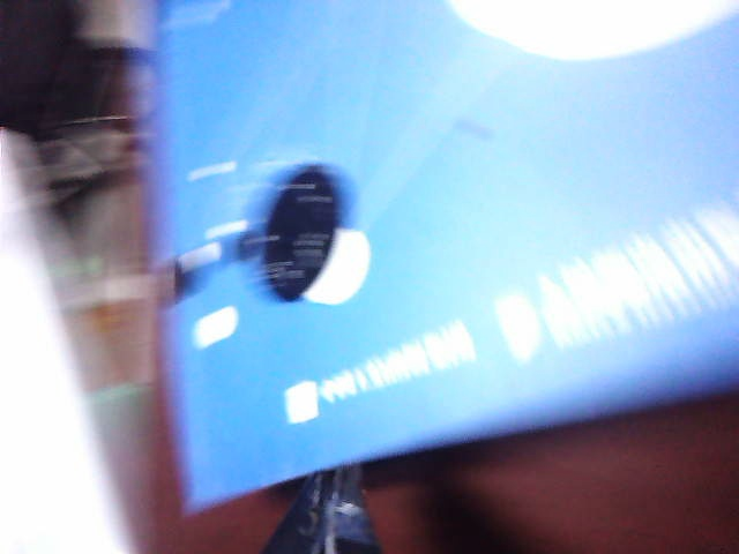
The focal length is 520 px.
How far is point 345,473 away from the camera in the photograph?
3.91 inches
